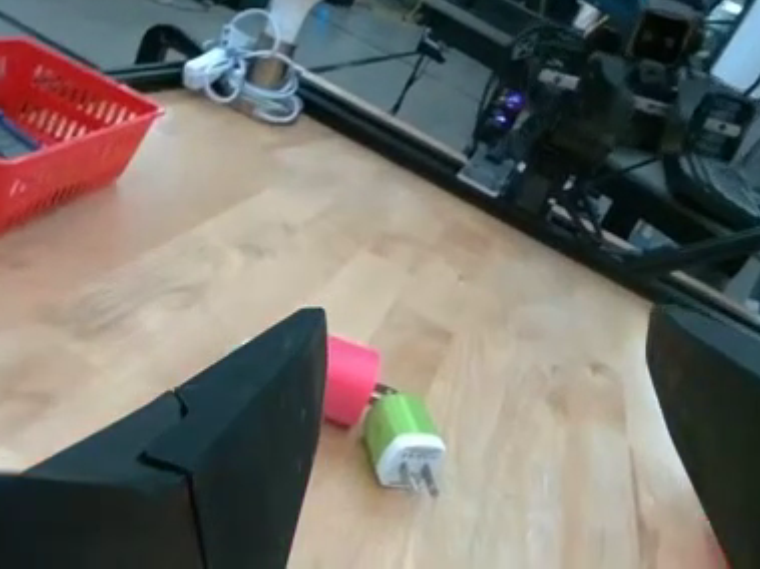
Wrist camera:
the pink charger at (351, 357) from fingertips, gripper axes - 5.0cm left / 13.2cm down / 19.9cm forward
